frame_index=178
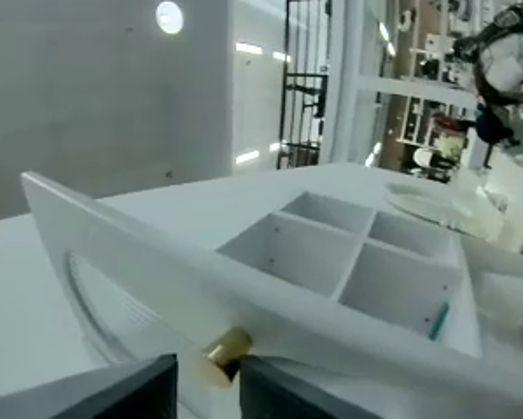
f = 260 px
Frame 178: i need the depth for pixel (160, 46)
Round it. approximately 15 feet
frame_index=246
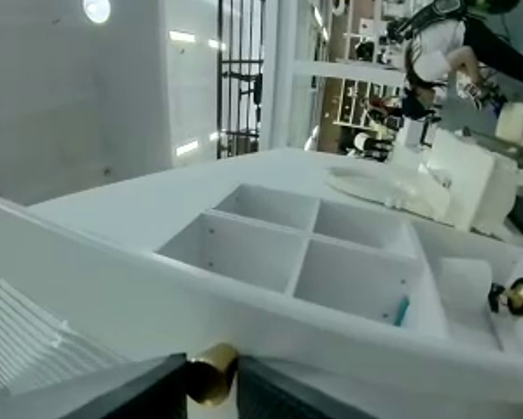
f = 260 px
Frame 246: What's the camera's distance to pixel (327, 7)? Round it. approximately 15 feet
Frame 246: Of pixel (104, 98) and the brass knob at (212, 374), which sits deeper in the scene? pixel (104, 98)
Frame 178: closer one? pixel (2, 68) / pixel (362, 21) pixel (2, 68)
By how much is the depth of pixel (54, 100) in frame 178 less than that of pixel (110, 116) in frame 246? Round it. 5 feet
